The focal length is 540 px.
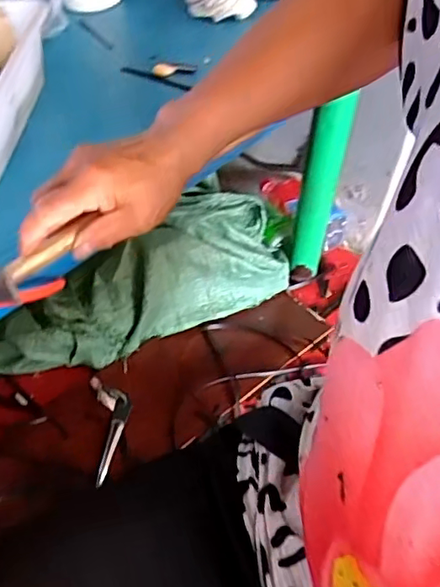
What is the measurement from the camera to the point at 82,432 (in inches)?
33.88

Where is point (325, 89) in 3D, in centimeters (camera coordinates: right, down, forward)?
(6.7, -13.1, 41.1)

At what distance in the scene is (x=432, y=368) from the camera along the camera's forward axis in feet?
0.686

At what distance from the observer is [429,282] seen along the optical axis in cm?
22.3

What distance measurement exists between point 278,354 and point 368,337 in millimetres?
778

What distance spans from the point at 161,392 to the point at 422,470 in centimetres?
76.2

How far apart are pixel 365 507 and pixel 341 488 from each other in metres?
0.018

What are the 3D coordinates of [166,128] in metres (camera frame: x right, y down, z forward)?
(-0.040, -0.109, 0.396)

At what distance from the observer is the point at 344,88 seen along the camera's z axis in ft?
1.375

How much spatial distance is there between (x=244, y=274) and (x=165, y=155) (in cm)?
67.1

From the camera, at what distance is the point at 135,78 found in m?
0.691

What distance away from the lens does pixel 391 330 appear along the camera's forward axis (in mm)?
228

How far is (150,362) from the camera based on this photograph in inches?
38.71

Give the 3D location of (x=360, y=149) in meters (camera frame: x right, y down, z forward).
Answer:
(0.249, -0.251, 1.117)

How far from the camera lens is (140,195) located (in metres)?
0.374

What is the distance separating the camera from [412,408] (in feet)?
0.685

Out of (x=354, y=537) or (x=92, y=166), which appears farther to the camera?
(x=92, y=166)

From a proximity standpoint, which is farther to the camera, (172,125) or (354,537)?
(172,125)

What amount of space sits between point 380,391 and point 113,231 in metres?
0.223

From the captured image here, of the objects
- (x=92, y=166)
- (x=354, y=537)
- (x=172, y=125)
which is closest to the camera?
(x=354, y=537)

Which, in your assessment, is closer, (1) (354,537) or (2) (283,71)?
(1) (354,537)

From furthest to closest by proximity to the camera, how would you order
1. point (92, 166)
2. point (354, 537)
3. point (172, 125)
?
1. point (172, 125)
2. point (92, 166)
3. point (354, 537)

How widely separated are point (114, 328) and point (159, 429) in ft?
0.678
